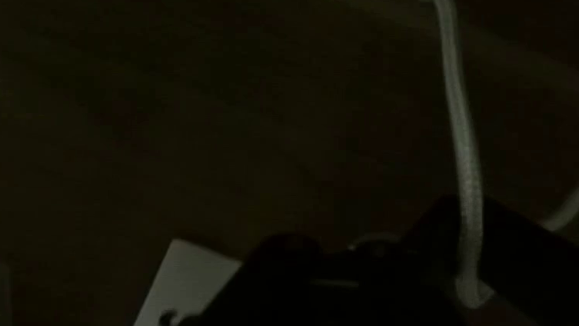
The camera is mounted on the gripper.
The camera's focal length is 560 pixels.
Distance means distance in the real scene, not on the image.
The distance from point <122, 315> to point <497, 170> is 22 cm.
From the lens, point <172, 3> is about 26 cm away.
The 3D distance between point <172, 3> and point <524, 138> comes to 18 cm.
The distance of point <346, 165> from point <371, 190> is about 2 cm.
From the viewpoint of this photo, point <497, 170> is 27 cm away.
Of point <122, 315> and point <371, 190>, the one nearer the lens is point <371, 190>.
